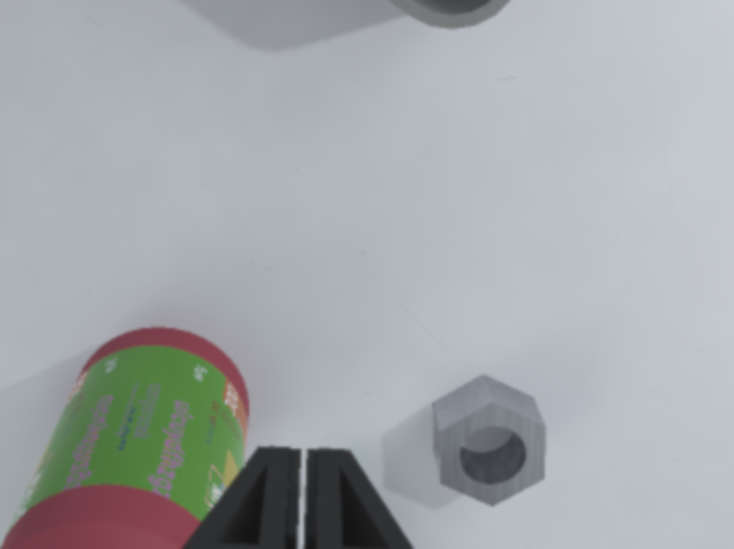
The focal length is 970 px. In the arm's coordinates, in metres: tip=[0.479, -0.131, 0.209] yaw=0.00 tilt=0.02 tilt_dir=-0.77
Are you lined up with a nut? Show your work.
Nut: pixel (497, 463)
Going straight down, the gripper lands at: (307, 106)
Error right in the image ≈ 0.077 m
Error up in the image ≈ -0.135 m
Image right, in the arm's axes = (cos(yaw), sin(yaw)) = (cos(0.00), sin(0.00)) = (1.000, 0.000)
Image up, in the arm's axes = (-sin(yaw), cos(yaw)) = (0.000, 1.000)
Move = error right × image right + error up × image up = 0.077 × (1.000, 0.000) + (-0.135) × (0.000, 1.000) = (0.077, -0.135) m
New position = tip + move = (0.479, -0.131) + (0.077, -0.135) = (0.556, -0.266) m
Distance to move = √(0.077² + (-0.135)²) = 0.155 m
Lined up (within 0.02 m)? 0.155 ≥ 0.02, so no
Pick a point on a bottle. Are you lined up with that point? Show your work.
Bottle: pixel (135, 451)
Going straight down, the gripper lands at: (307, 106)
Error right in the image ≈ -0.047 m
Error up in the image ≈ -0.086 m
Image right, in the arm's axes = (cos(yaw), sin(yaw)) = (cos(0.00), sin(0.00)) = (1.000, 0.000)
Image up, in the arm's axes = (-sin(yaw), cos(yaw)) = (0.000, 1.000)
Move = error right × image right + error up × image up = -0.047 × (1.000, 0.000) + (-0.086) × (0.000, 1.000) = (-0.047, -0.086) m
New position = tip + move = (0.479, -0.131) + (-0.047, -0.086) = (0.432, -0.217) m
Distance to move = √((-0.047)² + (-0.086)²) = 0.098 m
Lined up (within 0.02 m)? 0.098 ≥ 0.02, so no
